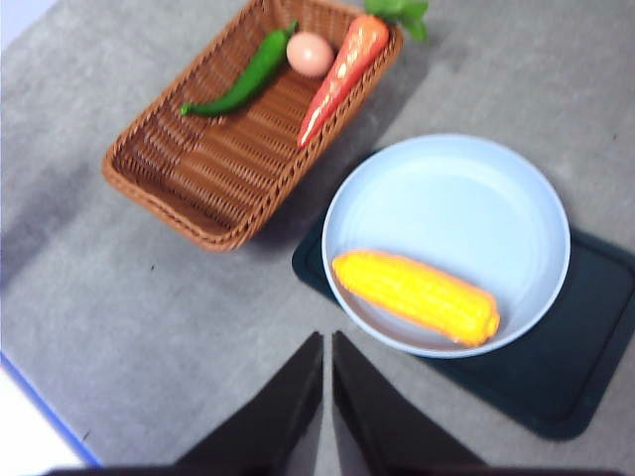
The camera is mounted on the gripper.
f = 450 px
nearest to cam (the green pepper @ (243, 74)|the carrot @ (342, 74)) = carrot
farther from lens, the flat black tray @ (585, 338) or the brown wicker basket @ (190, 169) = brown wicker basket
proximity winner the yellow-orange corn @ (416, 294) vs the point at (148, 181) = yellow-orange corn @ (416, 294)
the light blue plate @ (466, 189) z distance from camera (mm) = 417
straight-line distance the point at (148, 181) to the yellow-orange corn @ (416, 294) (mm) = 297
